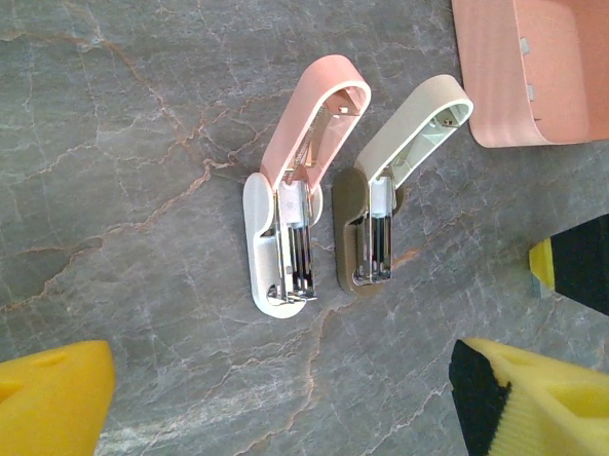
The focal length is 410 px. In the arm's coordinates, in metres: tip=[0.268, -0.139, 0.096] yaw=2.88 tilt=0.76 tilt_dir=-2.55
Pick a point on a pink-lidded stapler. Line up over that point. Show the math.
Pink-lidded stapler: at (332, 96)
Going straight down, the gripper lands at: (172, 312)
Offset right in the picture ≈ 0.035 m
Offset up in the picture ≈ 0.078 m
Picture right, in the arm's axes = (cos(yaw), sin(yaw)) = (cos(2.88), sin(2.88)) = (-0.966, 0.259)
Picture up, in the arm's axes = (-sin(yaw), cos(yaw)) = (-0.259, -0.966)
Move = offset right * picture right + offset up * picture up = 0.035 * (-0.966, 0.259) + 0.078 * (-0.259, -0.966) = (-0.054, -0.066) m
New position = tip + move = (0.268, -0.139) + (-0.054, -0.066) = (0.214, -0.205) m
Distance to move = sqrt((-0.054)^2 + (-0.066)^2) = 0.085 m
Lined up before moving (within 0.02 m)? 0.085 >= 0.02, so no
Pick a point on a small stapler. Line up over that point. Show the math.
Small stapler: at (368, 194)
Going straight down, the gripper lands at: (172, 312)
Offset right in the picture ≈ 0.086 m
Offset up in the picture ≈ 0.051 m
Picture right, in the arm's axes = (cos(yaw), sin(yaw)) = (cos(2.88), sin(2.88)) = (-0.966, 0.259)
Picture up, in the arm's axes = (-sin(yaw), cos(yaw)) = (-0.259, -0.966)
Move = offset right * picture right + offset up * picture up = 0.086 * (-0.966, 0.259) + 0.051 * (-0.259, -0.966) = (-0.096, -0.027) m
New position = tip + move = (0.268, -0.139) + (-0.096, -0.027) = (0.172, -0.166) m
Distance to move = sqrt((-0.096)^2 + (-0.027)^2) = 0.100 m
Lined up before moving (within 0.02 m)? 0.100 >= 0.02, so no
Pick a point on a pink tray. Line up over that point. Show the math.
Pink tray: at (530, 20)
Going straight down, the gripper lands at: (172, 312)
Offset right in the picture ≈ 0.276 m
Offset up in the picture ≈ 0.202 m
Picture right, in the arm's axes = (cos(yaw), sin(yaw)) = (cos(2.88), sin(2.88)) = (-0.966, 0.259)
Picture up, in the arm's axes = (-sin(yaw), cos(yaw)) = (-0.259, -0.966)
Move = offset right * picture right + offset up * picture up = 0.276 * (-0.966, 0.259) + 0.202 * (-0.259, -0.966) = (-0.319, -0.124) m
New position = tip + move = (0.268, -0.139) + (-0.319, -0.124) = (-0.051, -0.263) m
Distance to move = sqrt((-0.319)^2 + (-0.124)^2) = 0.342 m
Lined up before moving (within 0.02 m)? 0.342 >= 0.02, so no
